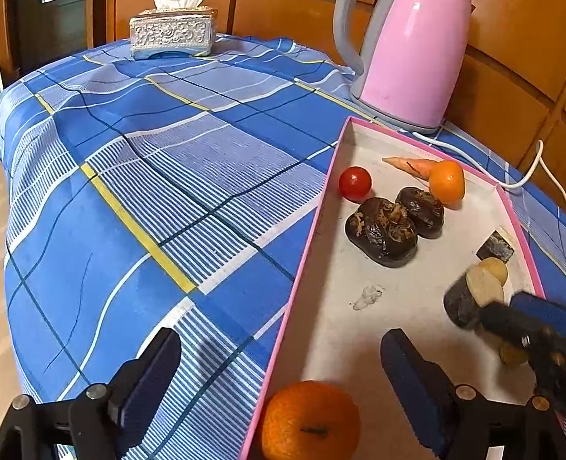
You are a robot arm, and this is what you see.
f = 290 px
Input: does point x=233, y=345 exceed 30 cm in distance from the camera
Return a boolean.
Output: false
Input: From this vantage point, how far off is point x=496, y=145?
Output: 42.8 cm
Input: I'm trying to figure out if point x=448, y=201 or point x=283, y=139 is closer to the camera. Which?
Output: point x=448, y=201
